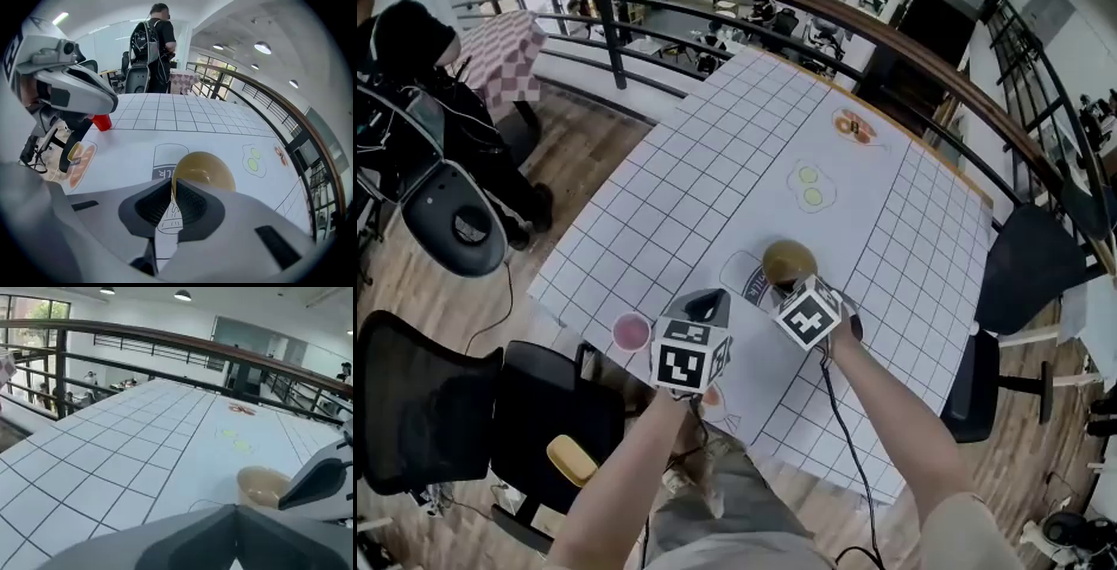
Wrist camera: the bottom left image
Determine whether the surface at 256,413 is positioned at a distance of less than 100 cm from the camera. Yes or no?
Yes

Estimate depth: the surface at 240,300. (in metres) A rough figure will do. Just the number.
4.80

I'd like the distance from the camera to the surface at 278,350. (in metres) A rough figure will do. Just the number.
5.32

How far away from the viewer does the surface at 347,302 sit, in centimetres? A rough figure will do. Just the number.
258

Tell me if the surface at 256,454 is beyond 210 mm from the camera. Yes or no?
Yes

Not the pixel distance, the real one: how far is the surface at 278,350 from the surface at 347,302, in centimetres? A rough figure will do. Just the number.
291

